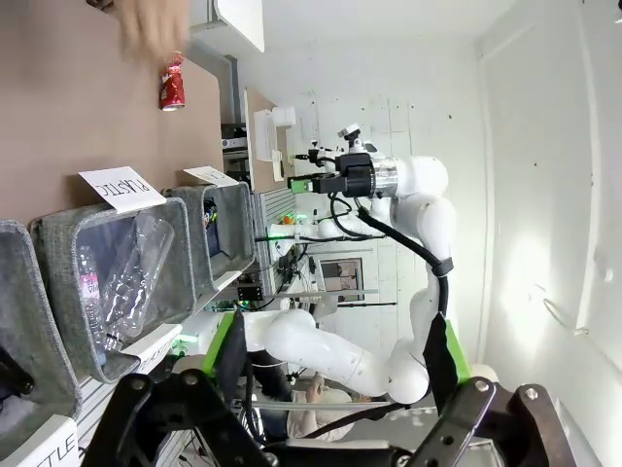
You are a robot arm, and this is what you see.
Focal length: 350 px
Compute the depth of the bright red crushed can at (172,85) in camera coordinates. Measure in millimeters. around 658 mm
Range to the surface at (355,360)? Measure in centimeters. around 83.8 cm
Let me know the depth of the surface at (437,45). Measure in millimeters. around 3097 mm
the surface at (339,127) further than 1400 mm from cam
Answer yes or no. yes
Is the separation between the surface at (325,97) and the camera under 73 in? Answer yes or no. no
